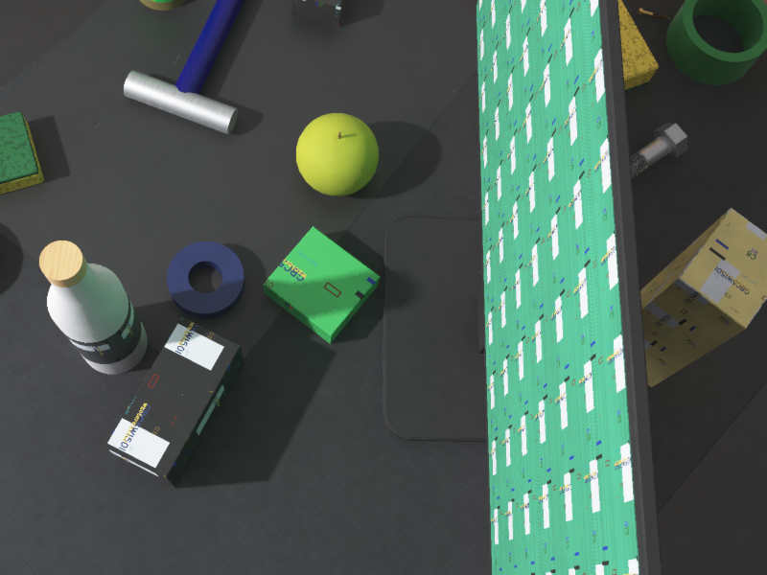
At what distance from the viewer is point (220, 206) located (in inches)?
38.79

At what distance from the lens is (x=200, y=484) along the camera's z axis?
90.3 centimetres

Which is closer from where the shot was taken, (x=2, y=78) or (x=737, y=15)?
(x=737, y=15)

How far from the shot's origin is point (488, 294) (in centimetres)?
86.2

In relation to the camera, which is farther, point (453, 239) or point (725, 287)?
point (453, 239)

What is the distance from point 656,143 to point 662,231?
0.295 feet

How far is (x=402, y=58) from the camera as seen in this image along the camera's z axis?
105.3 cm

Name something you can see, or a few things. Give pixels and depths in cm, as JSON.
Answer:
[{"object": "box", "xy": [321, 285], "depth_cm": 93.9}, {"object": "bolt", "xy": [661, 147], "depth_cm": 102.1}]

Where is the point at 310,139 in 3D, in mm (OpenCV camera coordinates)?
(-69, -139, 944)

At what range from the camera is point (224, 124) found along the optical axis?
0.988 m

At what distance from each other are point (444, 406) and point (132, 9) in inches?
20.47

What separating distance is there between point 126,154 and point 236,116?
0.115m

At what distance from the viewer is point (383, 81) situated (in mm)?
1043

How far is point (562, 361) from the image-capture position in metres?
0.615

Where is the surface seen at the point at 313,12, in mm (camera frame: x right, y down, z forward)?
(-73, -284, 1043)

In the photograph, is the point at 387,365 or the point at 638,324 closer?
the point at 638,324

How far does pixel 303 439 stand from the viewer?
924 millimetres

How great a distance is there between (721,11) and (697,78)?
0.284 ft
